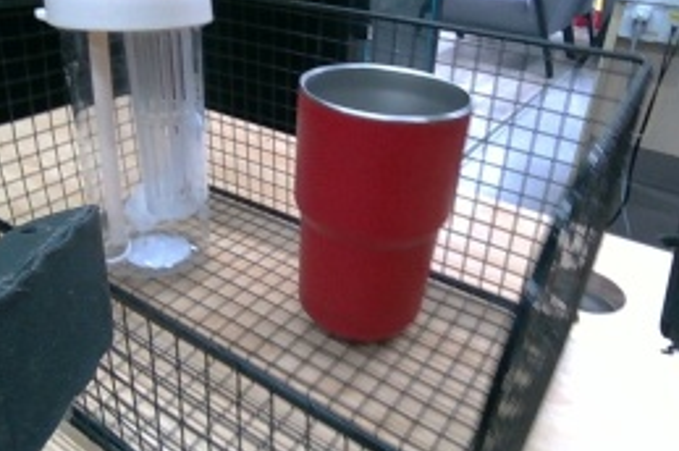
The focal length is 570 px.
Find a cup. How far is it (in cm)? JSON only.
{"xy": [378, 247], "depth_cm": 27.2}
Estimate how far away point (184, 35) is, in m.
0.30
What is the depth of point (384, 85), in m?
0.32
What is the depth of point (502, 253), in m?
0.41
